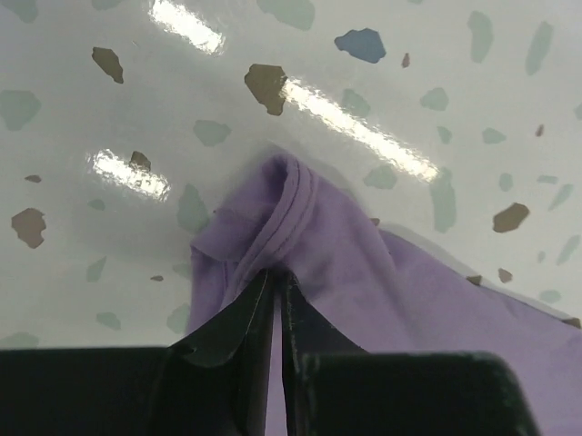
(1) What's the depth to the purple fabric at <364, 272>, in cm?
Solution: 17.0 centimeters
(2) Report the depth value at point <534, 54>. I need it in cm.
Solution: 14.3 centimeters
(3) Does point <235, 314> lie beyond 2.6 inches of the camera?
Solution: yes
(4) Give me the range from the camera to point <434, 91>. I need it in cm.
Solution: 14.3 centimeters
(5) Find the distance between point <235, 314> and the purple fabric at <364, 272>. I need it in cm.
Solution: 8.9 centimeters
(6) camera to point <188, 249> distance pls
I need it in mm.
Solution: 153 millimeters
